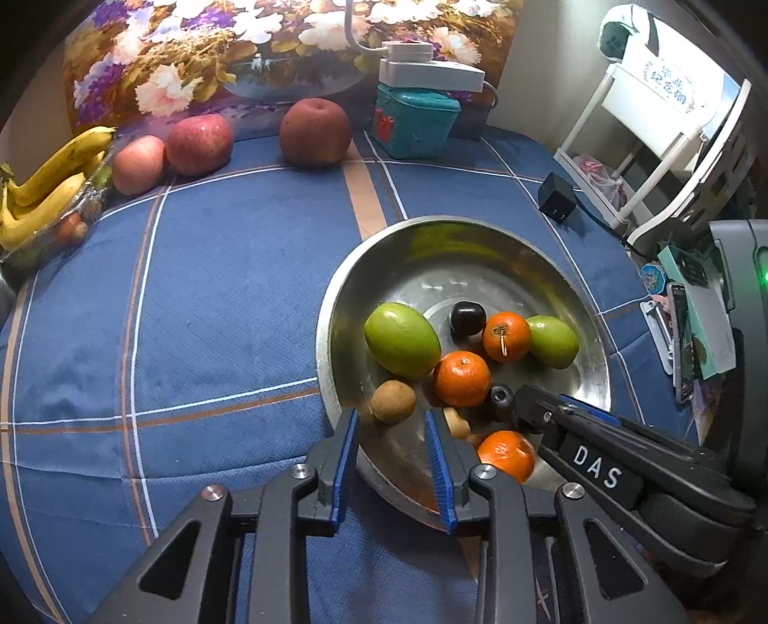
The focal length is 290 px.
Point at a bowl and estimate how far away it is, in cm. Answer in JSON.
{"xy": [427, 263], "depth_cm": 23.2}
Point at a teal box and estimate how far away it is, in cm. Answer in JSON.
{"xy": [412, 120], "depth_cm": 25.4}
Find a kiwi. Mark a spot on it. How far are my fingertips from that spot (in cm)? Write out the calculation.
Where the fingertips would meet: at (388, 414), depth: about 13.1 cm
Kiwi: at (393, 402), depth: about 16.8 cm
Ahead = object depth - fingertip depth = 16.8 - 13.1 = 3.7 cm
Right of the fingertips: about 0.3 cm
Down from the fingertips: about 0.3 cm
Total distance = sqrt(ahead^2 + right^2 + down^2) = sqrt(3.7^2 + 0.3^2 + 0.3^2) = 3.7 cm
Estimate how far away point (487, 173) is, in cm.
33.2
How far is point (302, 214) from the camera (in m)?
0.23
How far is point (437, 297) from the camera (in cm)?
22.8
